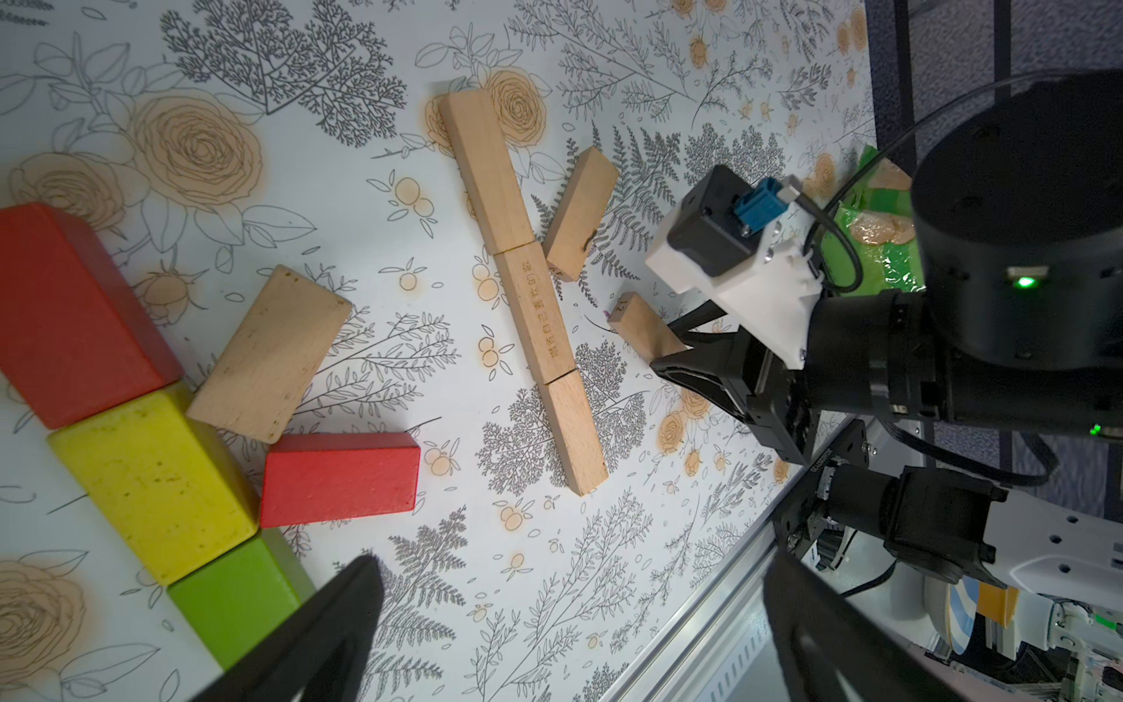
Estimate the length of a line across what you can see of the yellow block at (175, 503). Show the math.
Actual size ≈ 5.8 cm
Edge pixels: (113, 408), (212, 559)
Size in the image = √((212 - 113)² + (559 - 408)²) = 181 px
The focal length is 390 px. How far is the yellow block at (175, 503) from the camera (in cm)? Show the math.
Distance = focal length × actual size / size in the image = 390 × 5.8 / 181 = 12.5 cm
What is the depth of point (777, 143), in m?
0.369
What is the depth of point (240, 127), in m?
0.162
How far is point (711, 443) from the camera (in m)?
0.343
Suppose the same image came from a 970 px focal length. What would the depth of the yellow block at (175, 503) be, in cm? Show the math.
Distance = focal length × actual size / size in the image = 970 × 5.8 / 181 = 31.1 cm
